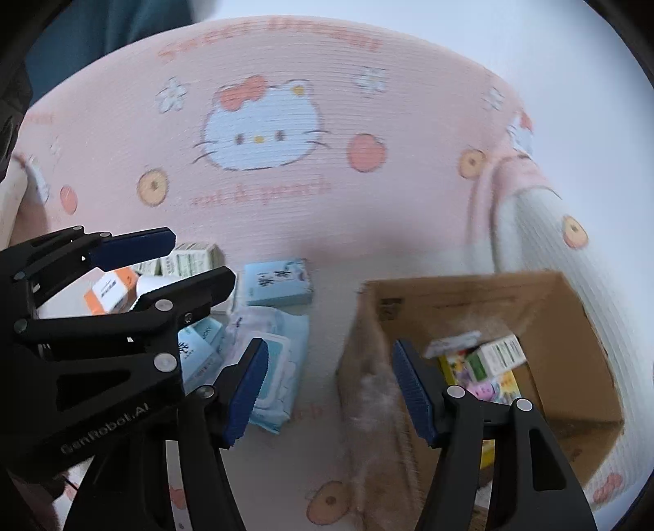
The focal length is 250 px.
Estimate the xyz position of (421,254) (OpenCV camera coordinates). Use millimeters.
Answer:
(165, -35, 420)

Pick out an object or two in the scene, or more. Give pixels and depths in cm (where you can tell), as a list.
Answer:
- colourful yellow pack (490, 387): 26.3 cm
- green-and-white carton (495, 353)
- wipes pack (278, 339)
- pink cartoon-cat blanket (261, 122): 32.0 cm
- open cardboard box (572, 310)
- white patterned cover (543, 244)

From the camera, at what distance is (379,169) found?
0.389 metres

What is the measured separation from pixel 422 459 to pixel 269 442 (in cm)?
18.0

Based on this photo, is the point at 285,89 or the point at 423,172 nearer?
the point at 285,89

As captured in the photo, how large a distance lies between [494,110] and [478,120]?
0.158 ft

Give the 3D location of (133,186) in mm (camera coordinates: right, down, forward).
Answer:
(-335, -153, 319)

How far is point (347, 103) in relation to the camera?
13.01 inches

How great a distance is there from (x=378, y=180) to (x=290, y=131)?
0.165 metres

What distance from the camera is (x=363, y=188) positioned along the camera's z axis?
398 mm

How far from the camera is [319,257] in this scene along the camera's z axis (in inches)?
16.60

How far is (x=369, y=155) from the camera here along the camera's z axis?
14.83 inches

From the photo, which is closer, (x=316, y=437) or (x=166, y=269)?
(x=316, y=437)

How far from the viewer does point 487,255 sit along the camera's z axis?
403 millimetres

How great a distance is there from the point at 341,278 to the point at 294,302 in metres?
0.083

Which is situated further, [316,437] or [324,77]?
[324,77]

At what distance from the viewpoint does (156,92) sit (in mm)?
248

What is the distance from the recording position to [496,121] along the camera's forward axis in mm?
340
